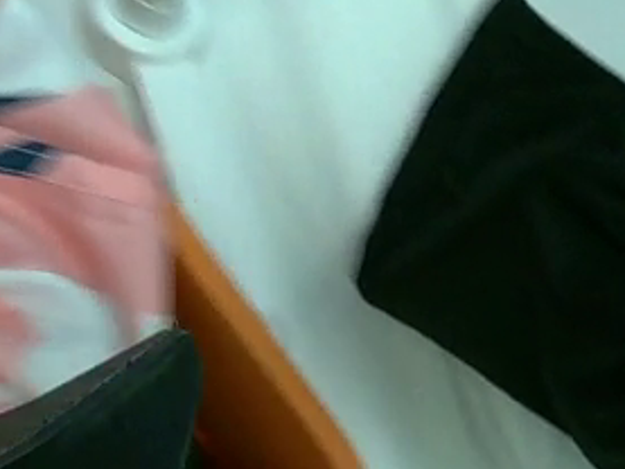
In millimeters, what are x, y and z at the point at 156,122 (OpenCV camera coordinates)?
(-73, -54, 447)

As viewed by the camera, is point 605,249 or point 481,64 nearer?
point 605,249

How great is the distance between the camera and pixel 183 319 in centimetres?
28.7

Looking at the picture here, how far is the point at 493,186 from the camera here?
0.964ft

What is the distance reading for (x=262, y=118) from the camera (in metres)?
0.482

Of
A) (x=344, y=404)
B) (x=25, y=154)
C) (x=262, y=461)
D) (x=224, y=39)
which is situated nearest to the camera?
(x=25, y=154)

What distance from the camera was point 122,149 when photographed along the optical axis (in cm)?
26.5

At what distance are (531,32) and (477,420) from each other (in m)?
0.251

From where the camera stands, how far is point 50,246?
0.832ft

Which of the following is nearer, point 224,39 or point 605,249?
point 605,249

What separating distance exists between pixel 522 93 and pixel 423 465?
234 millimetres

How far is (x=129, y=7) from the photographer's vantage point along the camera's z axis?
44.3cm

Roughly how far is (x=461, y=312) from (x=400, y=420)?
120 millimetres

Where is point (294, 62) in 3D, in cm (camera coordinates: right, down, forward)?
(-0.8, -9.6, 49.9)

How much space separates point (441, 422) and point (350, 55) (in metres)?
0.214

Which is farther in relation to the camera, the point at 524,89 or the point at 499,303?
the point at 524,89

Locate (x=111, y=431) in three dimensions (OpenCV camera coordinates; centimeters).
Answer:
(-2.5, 2.6, 11.9)

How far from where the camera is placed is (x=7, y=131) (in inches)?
10.16

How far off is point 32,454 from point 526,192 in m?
0.207

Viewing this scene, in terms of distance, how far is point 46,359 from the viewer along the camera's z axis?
241 mm

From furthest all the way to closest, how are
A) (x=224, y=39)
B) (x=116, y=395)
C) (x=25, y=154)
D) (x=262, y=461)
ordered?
(x=224, y=39) → (x=262, y=461) → (x=25, y=154) → (x=116, y=395)

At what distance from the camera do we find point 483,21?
542 mm

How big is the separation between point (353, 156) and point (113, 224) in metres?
0.244
